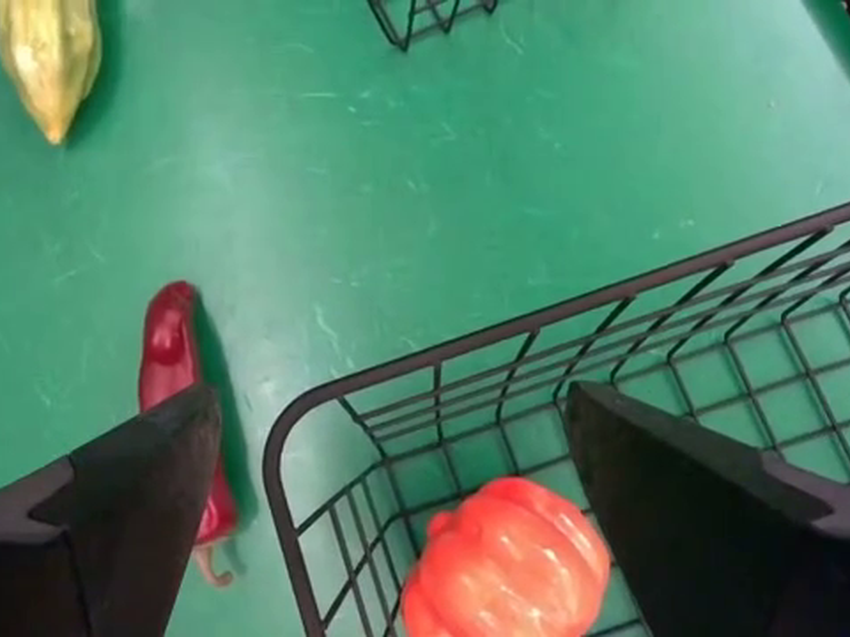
To set a block down between the long dark-red pepper seen at [169, 368] and the red tomato seen at [507, 581] in the image, which side of the red tomato seen at [507, 581] should it go on, right or left? -> left
If the red tomato seen at [507, 581] were moved across to the opposite side of the gripper, which way would it go in the image, right or left? -> left
